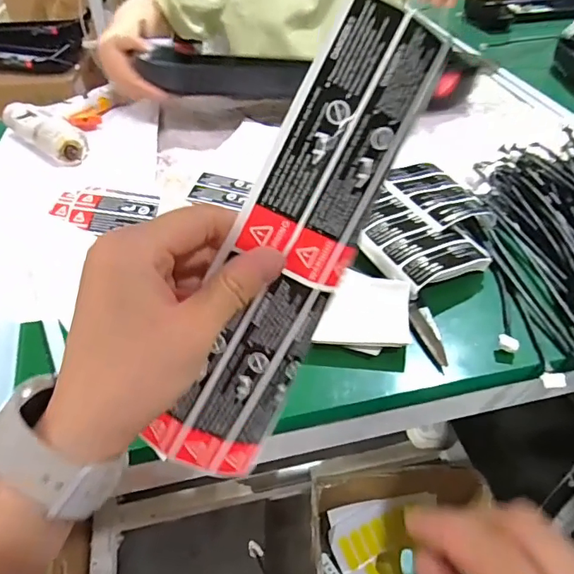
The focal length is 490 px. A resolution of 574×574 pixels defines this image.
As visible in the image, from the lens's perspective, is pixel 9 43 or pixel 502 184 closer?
pixel 502 184

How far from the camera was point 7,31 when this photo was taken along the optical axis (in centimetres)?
178.7

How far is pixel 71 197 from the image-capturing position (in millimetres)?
493

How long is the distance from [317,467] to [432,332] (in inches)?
29.81

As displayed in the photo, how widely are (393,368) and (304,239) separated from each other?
0.646ft

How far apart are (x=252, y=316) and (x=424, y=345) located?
0.669 ft

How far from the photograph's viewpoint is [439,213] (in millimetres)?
464

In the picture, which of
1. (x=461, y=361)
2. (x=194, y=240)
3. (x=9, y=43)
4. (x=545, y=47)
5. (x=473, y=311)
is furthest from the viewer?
(x=9, y=43)

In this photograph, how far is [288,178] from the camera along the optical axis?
212 mm

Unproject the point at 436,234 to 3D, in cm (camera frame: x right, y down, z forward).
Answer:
(13.8, -4.9, 45.1)

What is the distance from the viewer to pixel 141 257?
7.65 inches

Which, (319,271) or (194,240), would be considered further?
(319,271)

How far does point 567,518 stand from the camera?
2.406ft

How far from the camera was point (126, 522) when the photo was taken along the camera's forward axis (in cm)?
99.5

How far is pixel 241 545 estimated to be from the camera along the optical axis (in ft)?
3.389

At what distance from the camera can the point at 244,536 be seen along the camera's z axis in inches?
41.19

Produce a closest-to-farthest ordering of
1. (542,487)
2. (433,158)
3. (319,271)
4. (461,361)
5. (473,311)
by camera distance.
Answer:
(319,271) < (461,361) < (473,311) < (433,158) < (542,487)

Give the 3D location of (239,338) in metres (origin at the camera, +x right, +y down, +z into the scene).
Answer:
(-0.024, 0.025, 0.239)

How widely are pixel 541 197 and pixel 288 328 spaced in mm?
384

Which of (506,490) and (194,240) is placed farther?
(506,490)

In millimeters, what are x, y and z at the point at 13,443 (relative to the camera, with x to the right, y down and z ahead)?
(-110, 63, 195)

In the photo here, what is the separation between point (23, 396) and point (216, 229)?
10.7cm

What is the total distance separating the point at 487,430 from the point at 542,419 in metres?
0.134
